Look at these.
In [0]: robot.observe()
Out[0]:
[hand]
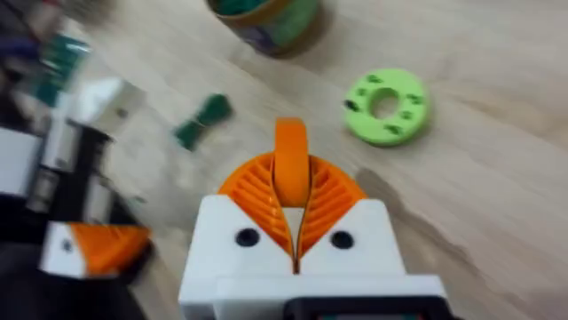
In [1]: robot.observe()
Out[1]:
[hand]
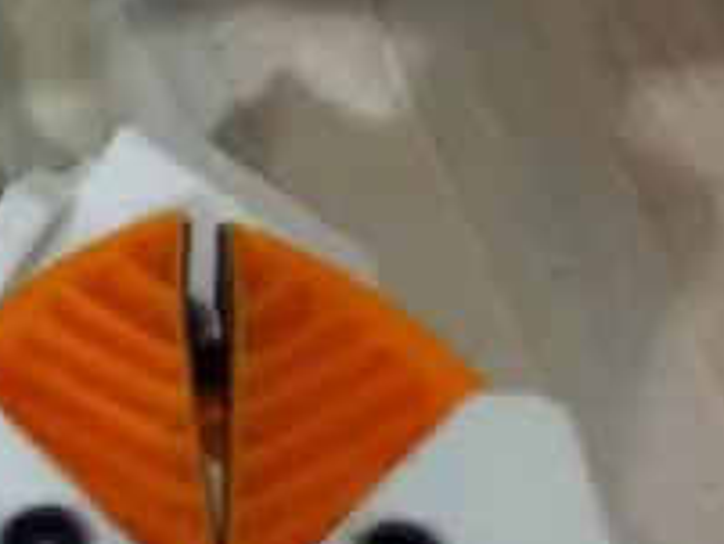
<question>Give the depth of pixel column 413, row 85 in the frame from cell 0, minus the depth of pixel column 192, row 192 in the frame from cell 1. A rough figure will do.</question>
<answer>148 mm</answer>
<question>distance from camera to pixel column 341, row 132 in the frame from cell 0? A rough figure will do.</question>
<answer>398 mm</answer>
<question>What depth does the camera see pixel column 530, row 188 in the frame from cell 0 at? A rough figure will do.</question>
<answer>301 mm</answer>
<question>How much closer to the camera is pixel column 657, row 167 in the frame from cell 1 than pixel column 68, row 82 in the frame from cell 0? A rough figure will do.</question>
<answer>265 mm</answer>
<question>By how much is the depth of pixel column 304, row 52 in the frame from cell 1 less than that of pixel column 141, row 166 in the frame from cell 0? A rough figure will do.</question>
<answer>139 mm</answer>
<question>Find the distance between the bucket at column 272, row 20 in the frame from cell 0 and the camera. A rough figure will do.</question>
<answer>391 mm</answer>
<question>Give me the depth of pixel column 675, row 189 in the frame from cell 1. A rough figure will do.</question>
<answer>387 mm</answer>
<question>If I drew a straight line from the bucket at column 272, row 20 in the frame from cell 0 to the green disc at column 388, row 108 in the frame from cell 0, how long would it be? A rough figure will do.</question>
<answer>173 mm</answer>
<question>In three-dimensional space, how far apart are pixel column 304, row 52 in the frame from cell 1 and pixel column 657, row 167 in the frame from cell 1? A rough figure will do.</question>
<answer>105 mm</answer>
